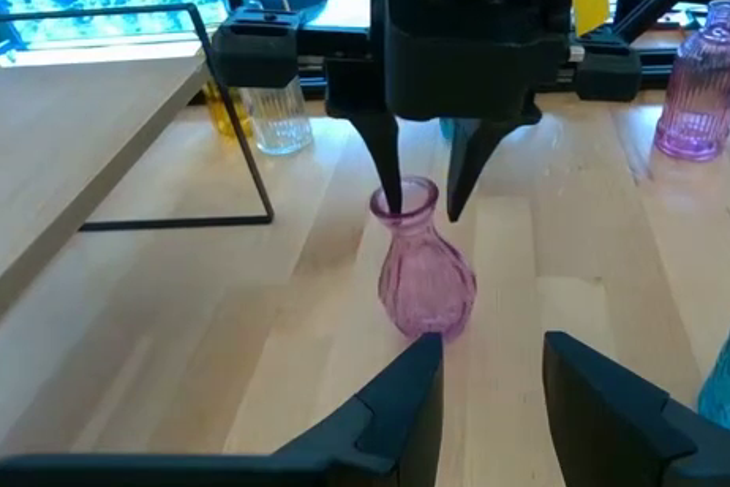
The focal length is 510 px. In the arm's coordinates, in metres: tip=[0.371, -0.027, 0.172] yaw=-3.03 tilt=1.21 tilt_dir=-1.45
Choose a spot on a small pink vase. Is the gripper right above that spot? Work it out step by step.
Small pink vase: at (427, 282)
Where the gripper would land: below the picture
Offset right in the picture ≈ -0.026 m
Offset up in the picture ≈ 0.149 m
Picture right, in the arm's axes = (cos(yaw), sin(yaw)) = (cos(-3.03), sin(-3.03)) = (-0.994, -0.111)
Picture up, in the arm's axes = (-sin(yaw), cos(yaw)) = (0.111, -0.994)
Move = offset right × picture right + offset up × picture up = -0.026 × (-0.994, -0.111) + 0.149 × (0.111, -0.994) = (0.042, -0.145) m
Target = tip + move = (0.371, -0.027) + (0.042, -0.145) = (0.413, -0.172) m
Distance to move = √(0.042² + (-0.145)²) = 0.151 m
Lined up (within 0.02 m)? 0.151 ≥ 0.02, so no
